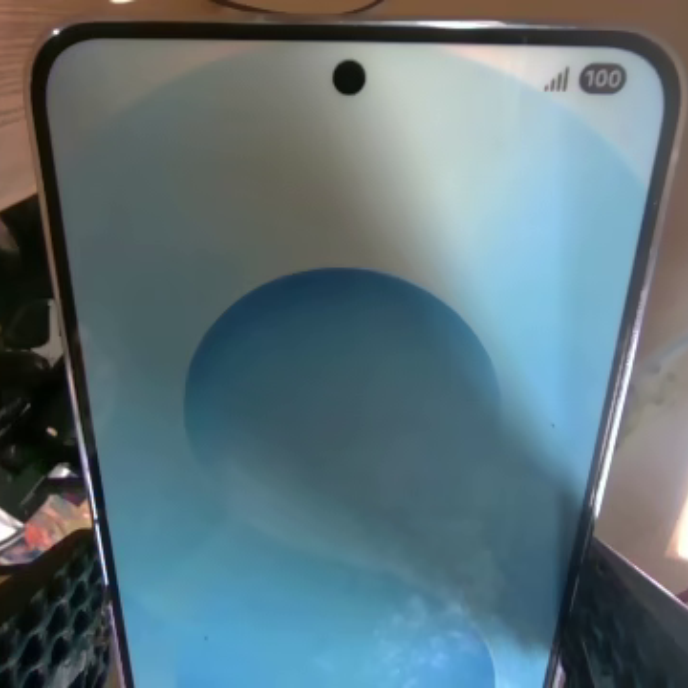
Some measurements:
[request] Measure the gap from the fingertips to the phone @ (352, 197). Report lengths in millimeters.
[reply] 57 millimeters
